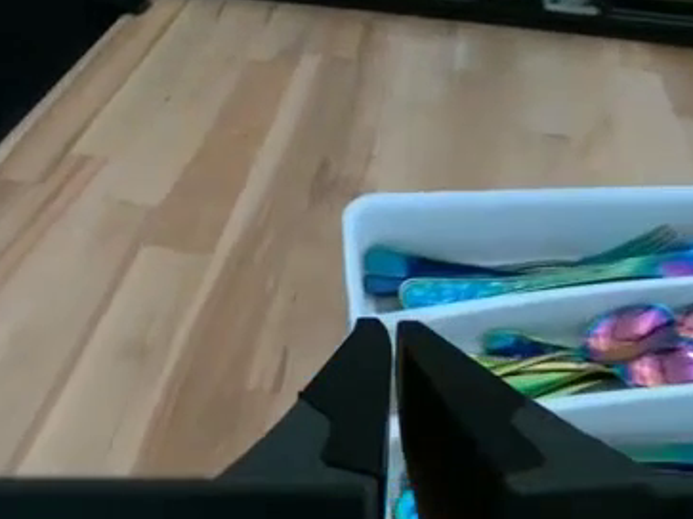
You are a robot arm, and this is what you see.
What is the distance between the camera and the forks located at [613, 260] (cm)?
34.9cm
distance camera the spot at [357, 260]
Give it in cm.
31.0cm
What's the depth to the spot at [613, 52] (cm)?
55.9cm
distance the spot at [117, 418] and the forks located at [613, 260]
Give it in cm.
27.4cm
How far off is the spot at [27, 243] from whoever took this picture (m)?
0.368m
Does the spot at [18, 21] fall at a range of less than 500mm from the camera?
no
